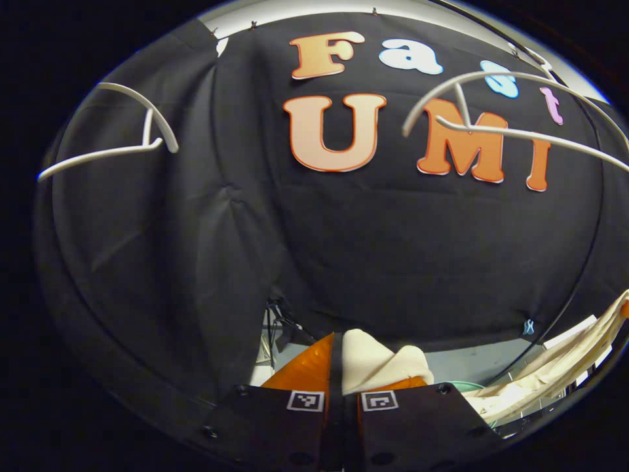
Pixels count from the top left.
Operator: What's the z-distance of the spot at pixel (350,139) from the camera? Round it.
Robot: Roughly 0.59 meters.
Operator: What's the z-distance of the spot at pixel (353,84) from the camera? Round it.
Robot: Roughly 0.50 meters.
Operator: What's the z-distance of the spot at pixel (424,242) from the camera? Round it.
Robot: Roughly 0.68 meters.
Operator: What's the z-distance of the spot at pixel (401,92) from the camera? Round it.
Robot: Roughly 0.48 meters.
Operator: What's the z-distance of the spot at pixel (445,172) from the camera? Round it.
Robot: Roughly 0.54 meters.
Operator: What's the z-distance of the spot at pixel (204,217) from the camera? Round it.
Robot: Roughly 0.60 meters.
